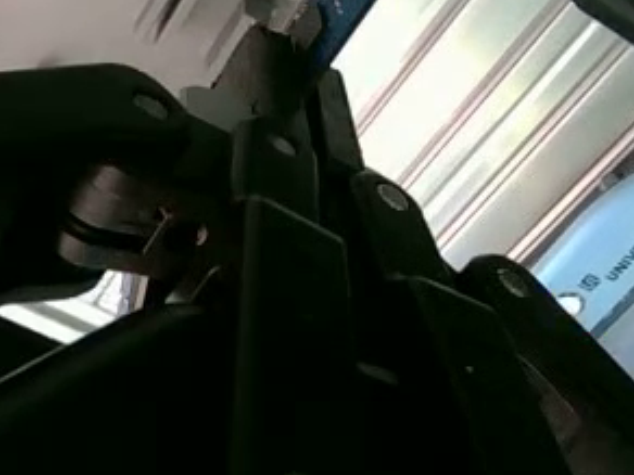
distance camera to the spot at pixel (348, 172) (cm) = 13.7
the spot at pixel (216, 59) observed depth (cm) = 37.1
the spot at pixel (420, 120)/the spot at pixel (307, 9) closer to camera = spot at pixel (307, 9)
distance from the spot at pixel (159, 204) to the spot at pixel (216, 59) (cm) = 27.1
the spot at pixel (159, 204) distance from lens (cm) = 11.1
